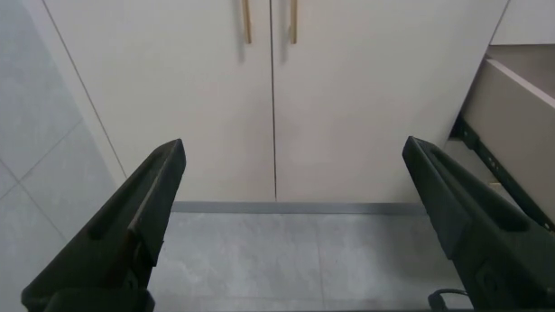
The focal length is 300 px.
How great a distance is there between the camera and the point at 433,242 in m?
0.882

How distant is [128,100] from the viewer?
2.119ft

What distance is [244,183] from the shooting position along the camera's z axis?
81.5 cm

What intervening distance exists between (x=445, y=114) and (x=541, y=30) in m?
0.209

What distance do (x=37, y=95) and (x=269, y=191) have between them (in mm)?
559

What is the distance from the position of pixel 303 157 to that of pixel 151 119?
0.374m

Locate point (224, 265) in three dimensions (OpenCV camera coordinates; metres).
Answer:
(-0.153, 0.314, 0.843)

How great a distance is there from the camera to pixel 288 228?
3.057 ft

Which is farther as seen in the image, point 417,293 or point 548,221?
point 417,293

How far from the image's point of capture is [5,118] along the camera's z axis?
1.627ft

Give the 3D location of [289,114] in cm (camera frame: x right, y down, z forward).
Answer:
(2.6, -9.4, 67.1)

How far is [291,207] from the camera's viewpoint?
3.155 feet

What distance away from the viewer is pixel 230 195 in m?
0.847

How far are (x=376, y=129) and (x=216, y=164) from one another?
406 millimetres

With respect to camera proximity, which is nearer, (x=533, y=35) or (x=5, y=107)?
(x=5, y=107)

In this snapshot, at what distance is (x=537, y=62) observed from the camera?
67.6cm

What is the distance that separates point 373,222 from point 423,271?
19.4 centimetres

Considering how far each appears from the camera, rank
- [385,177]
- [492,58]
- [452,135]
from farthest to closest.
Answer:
[385,177], [452,135], [492,58]

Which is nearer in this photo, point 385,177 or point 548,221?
point 548,221

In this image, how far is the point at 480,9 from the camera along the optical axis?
52.6cm

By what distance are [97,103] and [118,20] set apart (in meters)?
0.203

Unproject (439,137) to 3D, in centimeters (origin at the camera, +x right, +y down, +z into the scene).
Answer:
(38.0, -4.4, 70.2)

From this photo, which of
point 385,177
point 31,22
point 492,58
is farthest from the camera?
point 385,177
